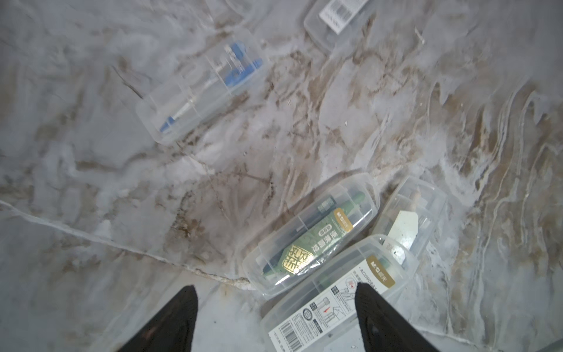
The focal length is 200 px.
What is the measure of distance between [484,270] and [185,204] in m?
0.296

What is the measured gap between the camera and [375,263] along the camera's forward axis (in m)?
0.153

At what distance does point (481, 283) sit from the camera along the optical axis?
190 millimetres

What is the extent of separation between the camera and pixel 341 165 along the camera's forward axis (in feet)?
0.632

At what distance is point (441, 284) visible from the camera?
0.189m

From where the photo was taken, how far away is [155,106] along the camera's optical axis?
0.634ft

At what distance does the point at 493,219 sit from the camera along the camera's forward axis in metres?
0.192

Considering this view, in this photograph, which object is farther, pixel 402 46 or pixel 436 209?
pixel 402 46

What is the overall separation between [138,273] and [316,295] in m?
0.168

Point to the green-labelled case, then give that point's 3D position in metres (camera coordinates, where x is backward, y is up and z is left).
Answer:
(310,235), at (-0.173, -0.043, -0.028)

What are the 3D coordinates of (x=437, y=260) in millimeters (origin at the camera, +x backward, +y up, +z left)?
(-190, -69, -154)

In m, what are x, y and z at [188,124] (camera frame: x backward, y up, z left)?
(-0.192, 0.053, 0.087)

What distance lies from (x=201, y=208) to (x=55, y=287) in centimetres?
15.8

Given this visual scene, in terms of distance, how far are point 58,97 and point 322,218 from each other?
0.280 metres

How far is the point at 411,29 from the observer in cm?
19.8

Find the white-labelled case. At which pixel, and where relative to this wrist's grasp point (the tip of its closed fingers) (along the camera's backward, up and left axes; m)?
(328, 299), offset (-0.063, -0.037, -0.041)

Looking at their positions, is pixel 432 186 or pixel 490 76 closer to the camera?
pixel 432 186

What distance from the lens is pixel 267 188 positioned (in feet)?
0.629
